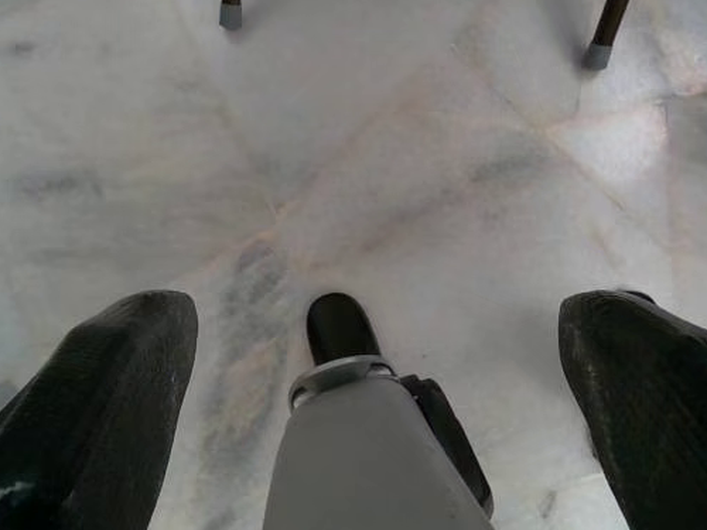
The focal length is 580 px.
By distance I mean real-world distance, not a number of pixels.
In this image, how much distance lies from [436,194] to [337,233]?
0.12 meters

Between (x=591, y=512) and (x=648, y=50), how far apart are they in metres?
0.52

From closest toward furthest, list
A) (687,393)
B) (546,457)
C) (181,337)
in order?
1. (687,393)
2. (181,337)
3. (546,457)

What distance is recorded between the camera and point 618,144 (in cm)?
64.9

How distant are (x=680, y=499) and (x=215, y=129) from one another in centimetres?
64.2

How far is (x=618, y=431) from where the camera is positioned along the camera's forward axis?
85mm

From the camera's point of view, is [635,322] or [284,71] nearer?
[635,322]

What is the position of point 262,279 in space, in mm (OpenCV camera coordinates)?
(-103, 17, 647)

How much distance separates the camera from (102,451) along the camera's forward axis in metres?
0.06

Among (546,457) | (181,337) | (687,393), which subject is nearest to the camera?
(687,393)

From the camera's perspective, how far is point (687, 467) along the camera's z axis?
7.0cm

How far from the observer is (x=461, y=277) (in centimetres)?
64.5

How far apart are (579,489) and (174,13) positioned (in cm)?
70.2

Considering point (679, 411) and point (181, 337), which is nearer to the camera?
point (679, 411)

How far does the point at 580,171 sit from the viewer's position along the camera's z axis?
648mm

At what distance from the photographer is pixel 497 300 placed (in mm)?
644

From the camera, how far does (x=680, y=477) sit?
0.235 ft

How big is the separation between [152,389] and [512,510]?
64.3 cm

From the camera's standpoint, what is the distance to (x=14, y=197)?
659 mm

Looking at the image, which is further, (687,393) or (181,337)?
(181,337)

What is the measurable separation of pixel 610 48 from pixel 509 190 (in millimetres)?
182

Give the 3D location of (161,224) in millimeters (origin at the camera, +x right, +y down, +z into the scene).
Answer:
(-219, -46, 652)

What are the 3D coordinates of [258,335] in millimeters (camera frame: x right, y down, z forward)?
(-107, 81, 644)
